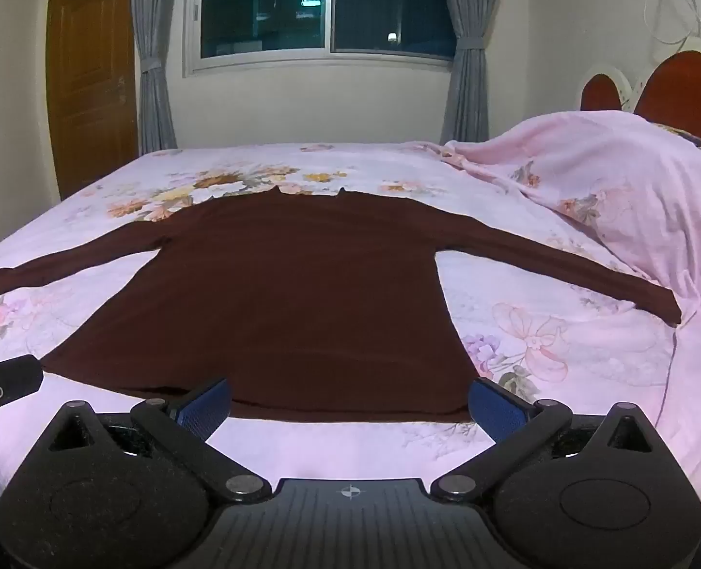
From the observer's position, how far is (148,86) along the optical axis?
1626 millimetres

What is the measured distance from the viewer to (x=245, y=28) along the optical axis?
170.6 cm

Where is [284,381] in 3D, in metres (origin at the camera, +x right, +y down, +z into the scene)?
(-0.054, 0.078, 0.280)

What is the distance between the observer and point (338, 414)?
0.26 m

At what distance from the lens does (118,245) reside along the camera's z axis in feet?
1.70

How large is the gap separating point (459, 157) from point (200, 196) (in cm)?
71.0

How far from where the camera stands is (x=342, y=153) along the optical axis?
112.3 centimetres

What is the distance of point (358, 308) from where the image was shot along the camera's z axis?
0.37m

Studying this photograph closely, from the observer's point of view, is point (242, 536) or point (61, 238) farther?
point (61, 238)

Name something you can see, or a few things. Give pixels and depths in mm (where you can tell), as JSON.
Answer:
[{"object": "pink cover", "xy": [618, 186], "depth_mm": 518}, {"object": "red headboard", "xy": [681, 89]}]

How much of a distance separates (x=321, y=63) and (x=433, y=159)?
122.1cm

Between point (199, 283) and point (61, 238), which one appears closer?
point (199, 283)

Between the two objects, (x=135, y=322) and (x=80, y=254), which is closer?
(x=135, y=322)

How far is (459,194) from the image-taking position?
0.74m

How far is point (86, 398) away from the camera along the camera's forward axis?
0.785 feet

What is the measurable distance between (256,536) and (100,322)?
0.39 m

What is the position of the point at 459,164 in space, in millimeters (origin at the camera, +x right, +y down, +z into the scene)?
(310, -343, 959)

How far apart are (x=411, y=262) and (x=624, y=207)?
0.44 metres
